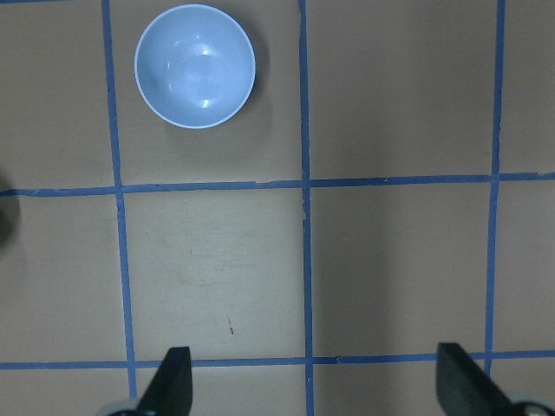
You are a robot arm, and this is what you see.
Estimate the camera's range to the spot at pixel (512, 60). Measure in inches. Format: JSON Answer: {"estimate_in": 19.6}
What distance is the spot at pixel (199, 105) from the camera at? Measure in inches. Format: JSON Answer: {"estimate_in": 19.6}
How far does the spot at pixel (124, 399) lie from the point of view of this shot? Measure in inches. Format: JSON Answer: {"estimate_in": 21.8}
